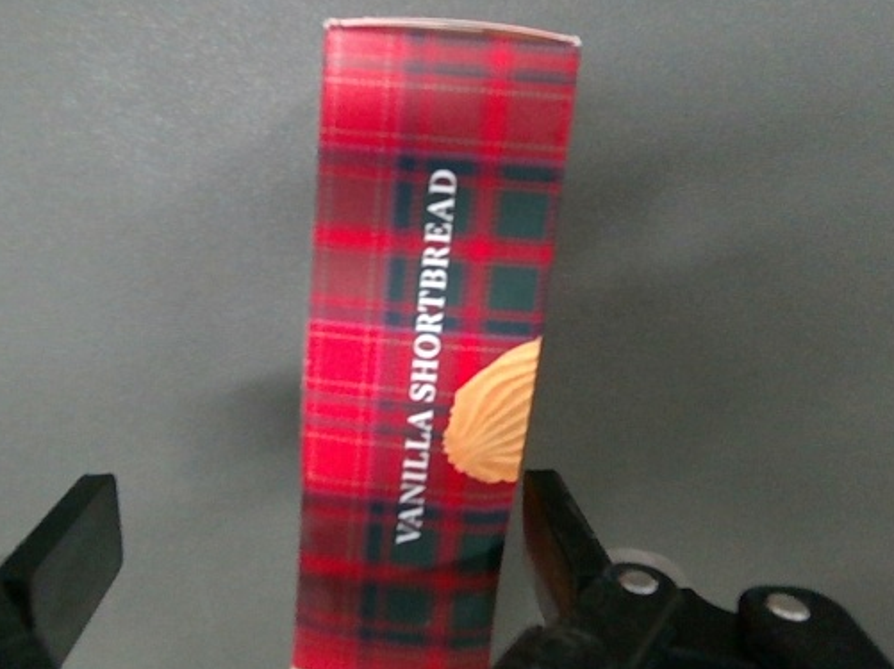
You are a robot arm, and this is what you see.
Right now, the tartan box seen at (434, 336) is 6.3 cm from the gripper tips.
